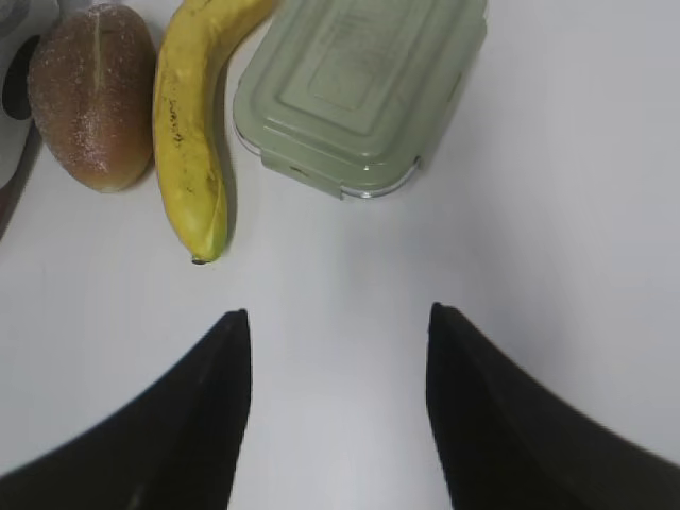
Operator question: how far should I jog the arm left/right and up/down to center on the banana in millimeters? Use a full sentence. Relative to where the gripper currently aims, the banana lies 78 millimetres to the left and 8 millimetres up.
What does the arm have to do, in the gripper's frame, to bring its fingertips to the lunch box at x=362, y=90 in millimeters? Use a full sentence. Measured from the fingertips in the gripper frame, the lunch box lies 16 millimetres to the right, 32 millimetres up and 165 millimetres forward.
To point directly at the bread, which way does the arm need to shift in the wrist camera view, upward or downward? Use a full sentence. In this camera frame, the fingers aim at the bread once they move up.
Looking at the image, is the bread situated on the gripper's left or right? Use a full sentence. With the gripper as reference, the bread sits to the left.
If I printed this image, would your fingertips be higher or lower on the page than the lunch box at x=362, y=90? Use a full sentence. In the image, the fingertips appear lower than the lunch box at x=362, y=90.
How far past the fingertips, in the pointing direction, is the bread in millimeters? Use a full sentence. The remaining forward travel before the fingers are even with the bread is 189 millimetres.
